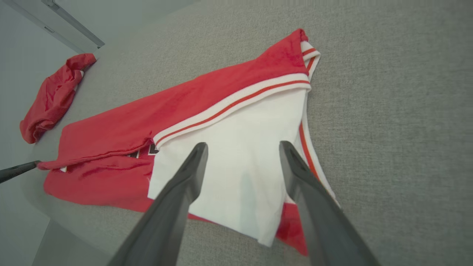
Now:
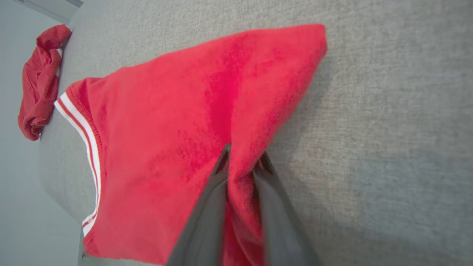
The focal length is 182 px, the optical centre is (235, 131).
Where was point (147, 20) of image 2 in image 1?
[168, 58]
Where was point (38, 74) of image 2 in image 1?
[59, 86]
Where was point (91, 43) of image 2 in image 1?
[117, 69]
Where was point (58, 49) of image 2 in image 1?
[81, 71]
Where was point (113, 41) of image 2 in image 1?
[138, 69]
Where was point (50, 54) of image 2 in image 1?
[73, 73]
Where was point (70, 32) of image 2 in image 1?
[95, 60]
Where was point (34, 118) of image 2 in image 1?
[43, 121]
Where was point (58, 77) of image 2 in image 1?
[75, 91]
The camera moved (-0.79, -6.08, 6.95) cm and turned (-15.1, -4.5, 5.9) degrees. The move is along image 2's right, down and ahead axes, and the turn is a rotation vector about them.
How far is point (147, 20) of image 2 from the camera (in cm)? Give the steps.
In image 1: (168, 58)
Lens distortion: small
Without the rotation = (168, 58) rotated by (15.1, 4.5, -5.9) degrees = (165, 6)
Parallax in x = 165 - 147 = 18 px
Pixels from centre = 165 - 235 = -70 px
Depth = (focal length * move right - pixels from centre * move ahead) / parallax = (182 * (-0.79) - (-70) * 6.95) / 18 = (-143.78 - (-486.5)) / 18 = 342.72 / 18 = 19.0 cm
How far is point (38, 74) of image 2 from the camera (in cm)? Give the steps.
In image 1: (59, 86)
Lens distortion: too large to triangulate
Depth by eye: about 35.3 cm
